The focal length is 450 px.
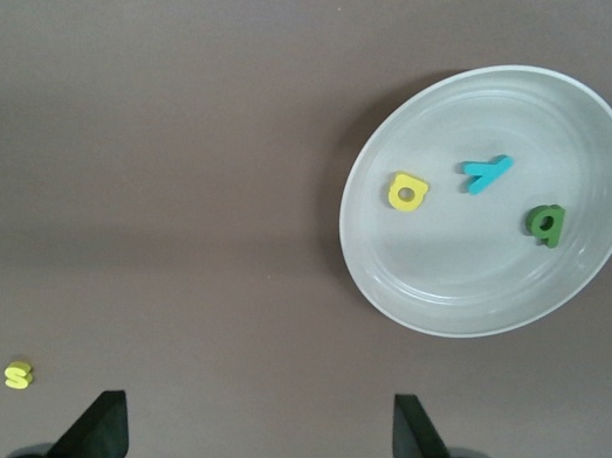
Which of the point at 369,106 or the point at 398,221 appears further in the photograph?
the point at 398,221

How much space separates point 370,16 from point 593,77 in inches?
6.02

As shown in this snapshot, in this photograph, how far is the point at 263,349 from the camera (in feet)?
1.27

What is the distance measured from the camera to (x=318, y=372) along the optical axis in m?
0.40

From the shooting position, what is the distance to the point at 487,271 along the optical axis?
1.160 feet

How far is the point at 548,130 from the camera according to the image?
306mm

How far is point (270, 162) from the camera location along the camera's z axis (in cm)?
32.2

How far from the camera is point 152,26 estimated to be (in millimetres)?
286

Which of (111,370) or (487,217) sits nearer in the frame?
(487,217)

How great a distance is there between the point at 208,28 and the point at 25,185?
0.18 m

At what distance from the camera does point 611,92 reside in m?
0.30

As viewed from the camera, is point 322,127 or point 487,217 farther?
point 487,217

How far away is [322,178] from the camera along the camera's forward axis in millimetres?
327

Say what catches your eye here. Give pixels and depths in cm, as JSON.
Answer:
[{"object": "beige plate", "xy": [607, 238], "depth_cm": 32.3}]

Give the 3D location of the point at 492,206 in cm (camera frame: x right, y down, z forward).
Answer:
(13.5, -1.6, 33.1)

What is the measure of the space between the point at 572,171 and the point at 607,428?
0.27 metres

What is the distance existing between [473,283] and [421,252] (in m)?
0.05

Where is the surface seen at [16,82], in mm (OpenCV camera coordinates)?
(-194, -99, 298)
